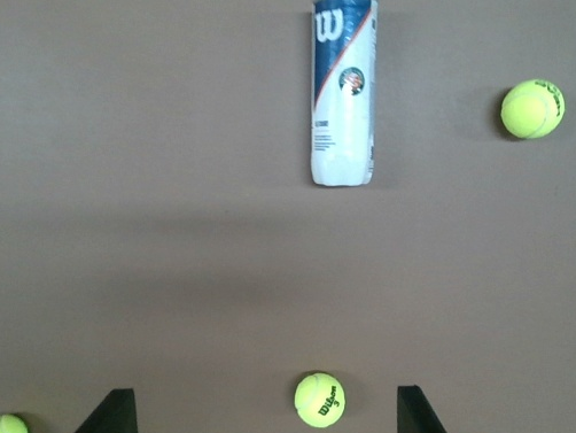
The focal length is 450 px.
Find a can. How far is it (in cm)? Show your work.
Location: (345, 12)
Edge pixels: (312, 86), (374, 87)
Size in the image = √((374 − 312)² + (87 − 86)²) = 62 px
Actual size ≈ 7.0 cm
Distance from the camera = focal length × actual size ÷ size in the image = 450 × 7.0 ÷ 62 = 50.8 cm
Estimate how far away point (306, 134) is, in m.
0.57
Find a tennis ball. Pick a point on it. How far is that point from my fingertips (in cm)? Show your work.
Where the fingertips would meet: at (267, 393), depth ≈ 16.4 cm
Tennis ball: at (531, 111), depth ≈ 50.2 cm
Ahead = object depth − fingertip depth = 50.2 − 16.4 = 33.8 cm
Right of the fingertips ≈ 27.9 cm
Down from the fingertips ≈ -19.6 cm
Total distance = √(ahead² + right² + down²) = √(33.8² + 27.9² + (-19.6)²) = 48.0 cm
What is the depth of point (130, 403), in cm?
14.5
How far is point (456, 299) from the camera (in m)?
0.60
